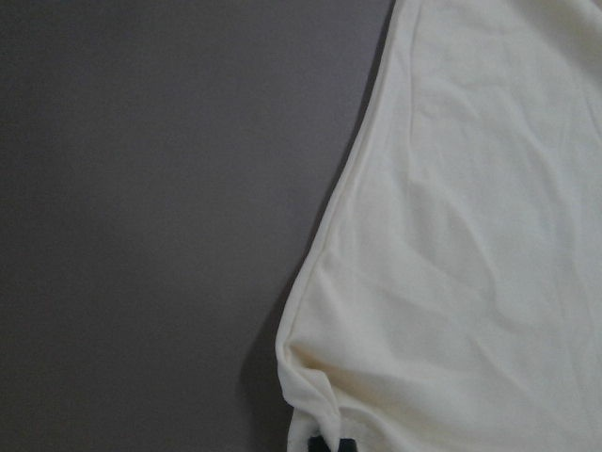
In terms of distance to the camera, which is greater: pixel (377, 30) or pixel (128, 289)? When pixel (377, 30) and pixel (128, 289) are compared by camera distance, the farther is pixel (377, 30).
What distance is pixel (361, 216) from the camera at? Pixel (361, 216) is at a depth of 0.18 m.
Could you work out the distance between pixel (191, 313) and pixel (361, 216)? The direct distance between pixel (191, 313) and pixel (361, 216) works out to 0.08 m.
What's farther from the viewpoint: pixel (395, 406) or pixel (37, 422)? Between pixel (395, 406) and pixel (37, 422), the one lying at greater depth is pixel (395, 406).
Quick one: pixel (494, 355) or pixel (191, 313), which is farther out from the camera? Of pixel (191, 313) and pixel (494, 355), the one farther from the camera is pixel (494, 355).
